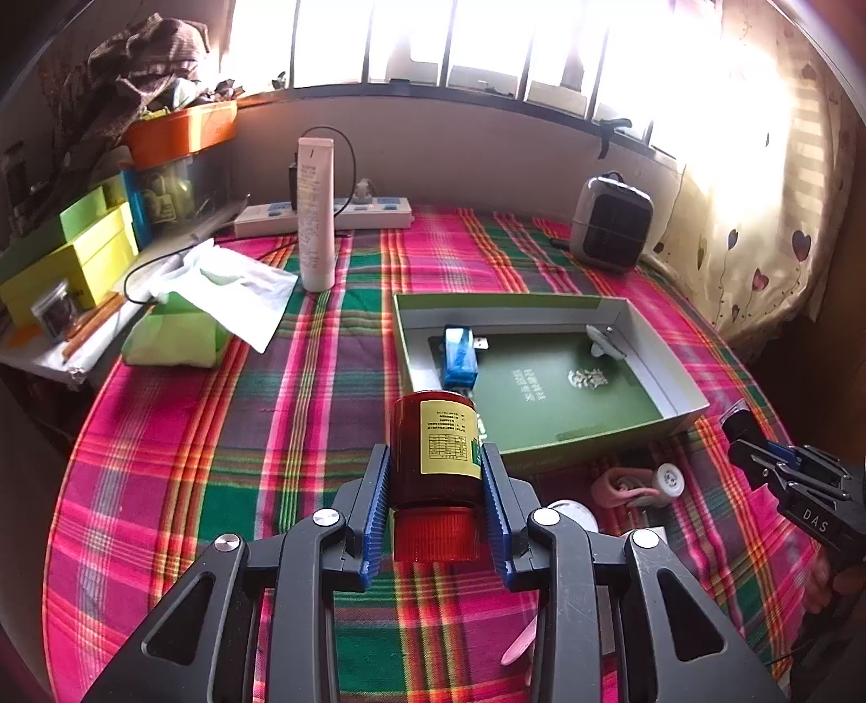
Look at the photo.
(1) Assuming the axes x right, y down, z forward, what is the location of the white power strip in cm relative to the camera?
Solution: -6.2, -21.1, 41.9
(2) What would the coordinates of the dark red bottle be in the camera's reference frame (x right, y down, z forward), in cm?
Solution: 0.1, 3.3, 9.5
